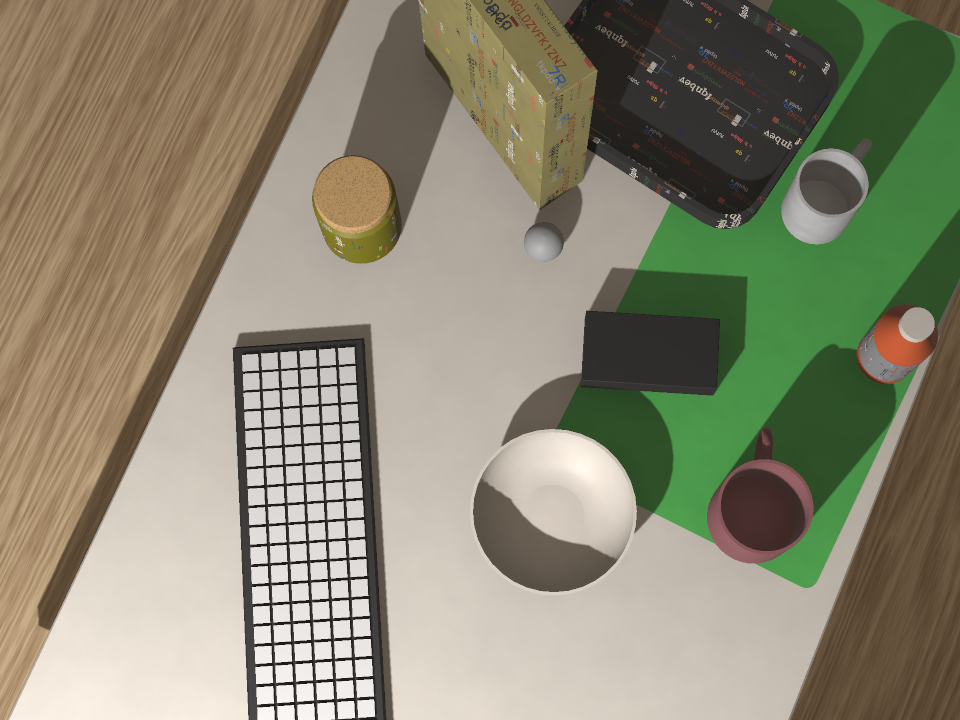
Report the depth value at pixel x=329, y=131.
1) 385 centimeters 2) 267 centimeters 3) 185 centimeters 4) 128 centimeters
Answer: 3
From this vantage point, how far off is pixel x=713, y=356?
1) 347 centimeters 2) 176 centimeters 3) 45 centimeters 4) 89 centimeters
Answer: 2
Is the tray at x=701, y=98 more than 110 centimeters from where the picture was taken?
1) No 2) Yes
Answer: 2
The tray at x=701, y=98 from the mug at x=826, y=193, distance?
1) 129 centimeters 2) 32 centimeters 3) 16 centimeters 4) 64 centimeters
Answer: 3
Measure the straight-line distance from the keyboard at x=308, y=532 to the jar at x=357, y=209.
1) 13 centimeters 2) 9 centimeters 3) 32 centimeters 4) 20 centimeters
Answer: 3
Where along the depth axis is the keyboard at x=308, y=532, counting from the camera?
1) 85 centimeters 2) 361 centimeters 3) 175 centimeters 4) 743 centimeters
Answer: 3
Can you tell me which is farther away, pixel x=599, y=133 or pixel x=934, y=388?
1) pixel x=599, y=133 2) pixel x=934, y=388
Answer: 2
